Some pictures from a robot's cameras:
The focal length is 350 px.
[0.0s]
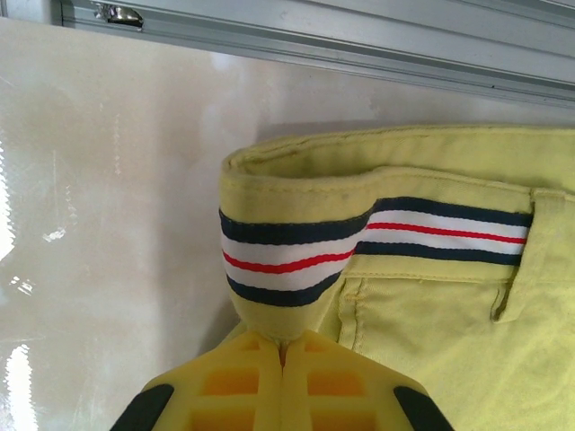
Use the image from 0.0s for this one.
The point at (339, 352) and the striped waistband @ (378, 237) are 0.045 meters apart.
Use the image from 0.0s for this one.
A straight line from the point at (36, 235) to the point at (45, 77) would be 0.039 meters long.
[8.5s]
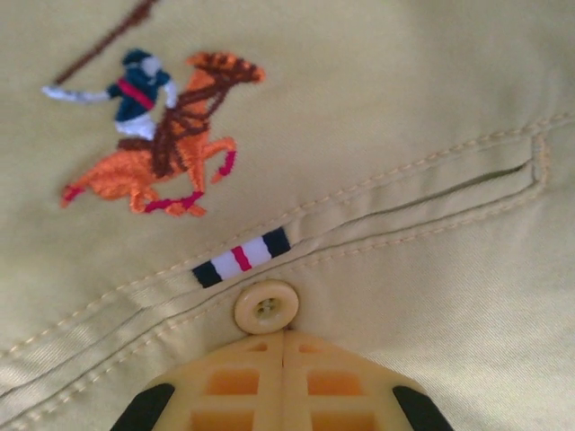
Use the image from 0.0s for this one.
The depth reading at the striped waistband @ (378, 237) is 0.112 meters.
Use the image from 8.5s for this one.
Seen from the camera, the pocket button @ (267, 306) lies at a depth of 0.088 meters.
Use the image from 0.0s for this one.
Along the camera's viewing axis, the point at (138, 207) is 0.096 meters out.
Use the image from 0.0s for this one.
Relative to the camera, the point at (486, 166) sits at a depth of 0.118 meters.
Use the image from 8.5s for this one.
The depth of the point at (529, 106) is 0.088 meters.
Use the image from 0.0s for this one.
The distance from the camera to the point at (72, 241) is 0.094 meters.
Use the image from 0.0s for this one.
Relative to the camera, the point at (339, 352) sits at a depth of 0.078 meters.
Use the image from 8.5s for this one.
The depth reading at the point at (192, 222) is 0.081 meters.
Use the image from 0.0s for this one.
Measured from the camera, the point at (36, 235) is 0.091 meters away.
